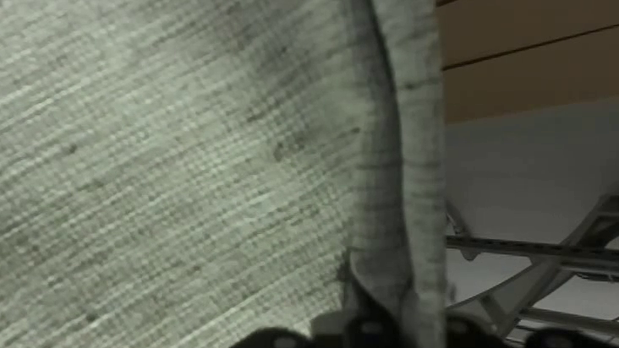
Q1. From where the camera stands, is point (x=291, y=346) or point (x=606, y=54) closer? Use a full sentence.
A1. Of point (x=291, y=346) and point (x=606, y=54), the lower depth value goes to point (x=291, y=346).

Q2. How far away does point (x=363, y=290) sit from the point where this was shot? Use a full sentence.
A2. The distance between the lens and point (x=363, y=290) is 5.7 inches.

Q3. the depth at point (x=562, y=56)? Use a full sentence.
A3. The scene depth at point (x=562, y=56) is 42.2 inches.

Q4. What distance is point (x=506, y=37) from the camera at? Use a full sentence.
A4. Point (x=506, y=37) sits 43.4 inches from the camera.

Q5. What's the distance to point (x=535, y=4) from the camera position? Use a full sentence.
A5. Point (x=535, y=4) lies at roughly 40.9 inches from the camera.

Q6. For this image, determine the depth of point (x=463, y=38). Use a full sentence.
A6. From where the picture was taken, point (x=463, y=38) is about 45.3 inches away.

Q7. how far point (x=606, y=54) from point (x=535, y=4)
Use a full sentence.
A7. The Euclidean distance from point (x=606, y=54) to point (x=535, y=4) measures 5.3 inches.

